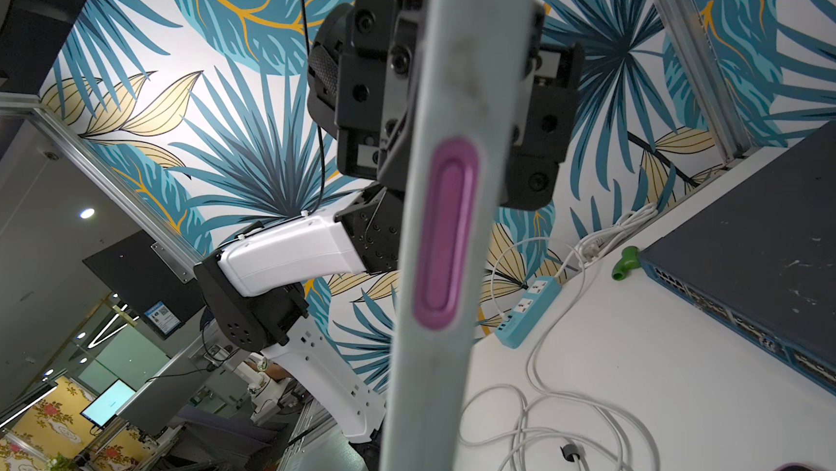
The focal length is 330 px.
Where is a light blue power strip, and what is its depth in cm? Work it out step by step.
Location: (543, 292)
Edges: (503, 343), (553, 278)
Size in pixels = √((553 - 503)² + (343 - 278)²) = 82 px
Physical size ≈ 16.3 cm
Depth = focal length · physical size / size in pixels = 330 · 16.3 / 82 = 65.6 cm
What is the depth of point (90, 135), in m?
0.666
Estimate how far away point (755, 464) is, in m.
0.298
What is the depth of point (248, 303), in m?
0.391
